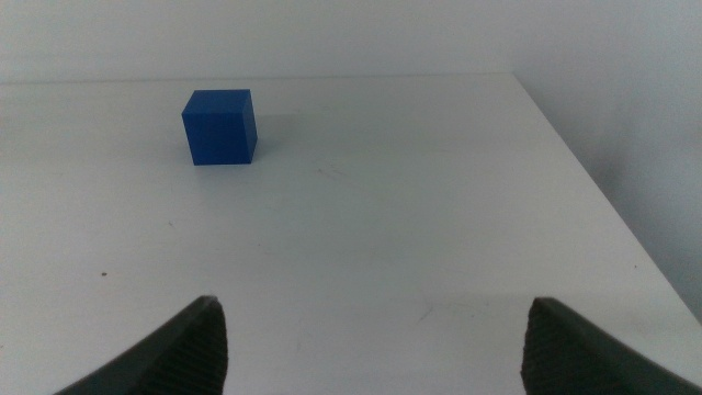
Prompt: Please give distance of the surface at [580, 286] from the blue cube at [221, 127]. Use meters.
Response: Around 0.308 meters.

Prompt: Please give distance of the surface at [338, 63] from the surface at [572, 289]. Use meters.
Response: Around 0.407 meters.

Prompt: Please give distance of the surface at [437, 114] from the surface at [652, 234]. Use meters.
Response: Around 0.278 meters.

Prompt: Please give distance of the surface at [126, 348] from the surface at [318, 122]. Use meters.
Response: Around 0.306 meters.

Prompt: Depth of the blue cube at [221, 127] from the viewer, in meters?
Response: Estimated at 0.432 meters.

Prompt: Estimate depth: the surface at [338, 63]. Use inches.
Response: The depth is 24.5 inches.

